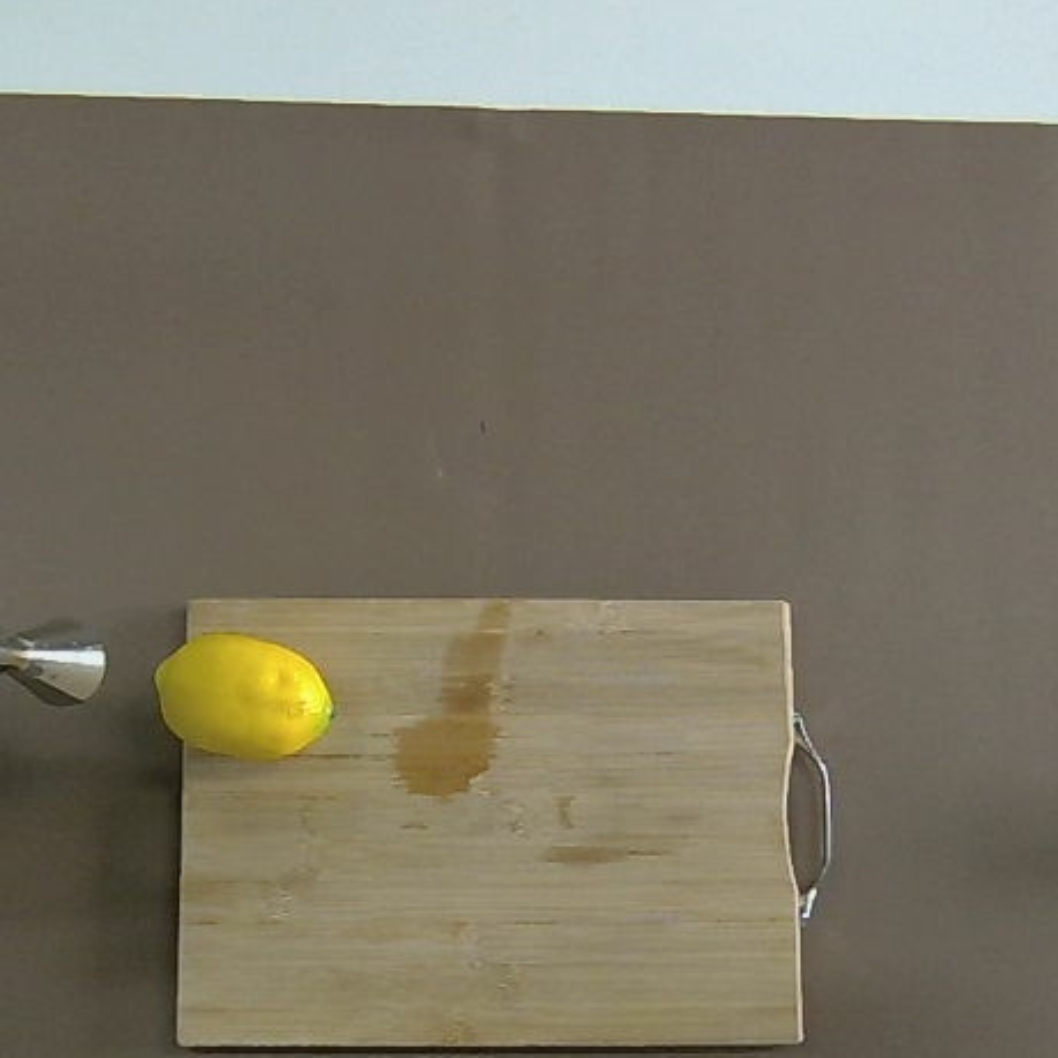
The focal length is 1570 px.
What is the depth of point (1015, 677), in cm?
88.9
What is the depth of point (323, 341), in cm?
91.3
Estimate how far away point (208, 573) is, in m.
0.889
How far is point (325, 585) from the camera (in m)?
0.889
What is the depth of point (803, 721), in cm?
87.1
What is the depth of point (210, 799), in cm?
85.9
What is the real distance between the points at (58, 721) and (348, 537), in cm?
19.2
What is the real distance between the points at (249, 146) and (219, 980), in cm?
48.4
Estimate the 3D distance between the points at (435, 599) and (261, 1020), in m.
0.249
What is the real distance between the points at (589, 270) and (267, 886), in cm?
40.3
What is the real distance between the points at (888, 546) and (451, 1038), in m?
0.370
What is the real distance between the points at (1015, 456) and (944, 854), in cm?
23.2
